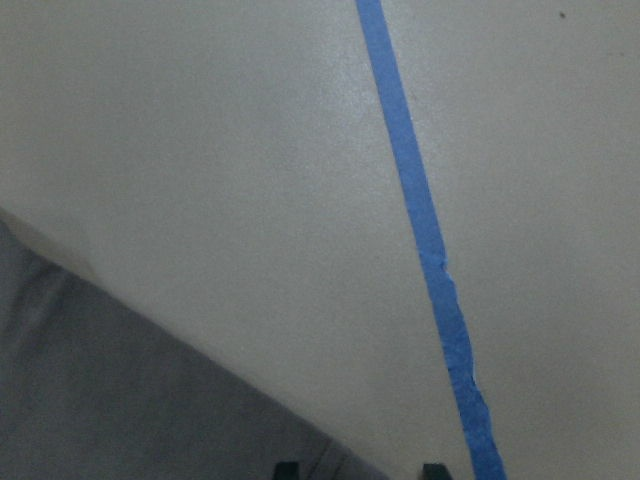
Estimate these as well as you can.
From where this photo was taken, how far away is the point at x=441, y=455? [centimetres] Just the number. 16
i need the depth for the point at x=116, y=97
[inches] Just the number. 8
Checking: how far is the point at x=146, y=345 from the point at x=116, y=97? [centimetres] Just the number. 10
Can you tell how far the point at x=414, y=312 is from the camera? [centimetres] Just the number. 17
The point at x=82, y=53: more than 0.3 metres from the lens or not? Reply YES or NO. NO
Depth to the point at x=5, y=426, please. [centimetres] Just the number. 17
